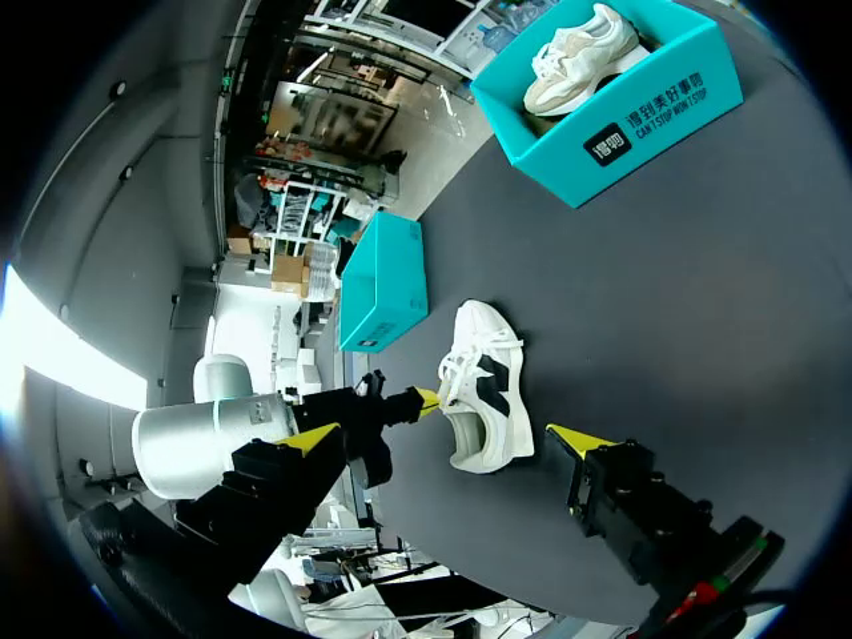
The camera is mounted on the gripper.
From the image, the width of the shoe at (483,406) is estimated at 12.4 centimetres.
The shoe at (483,406) sits 38.0 centimetres from the camera.
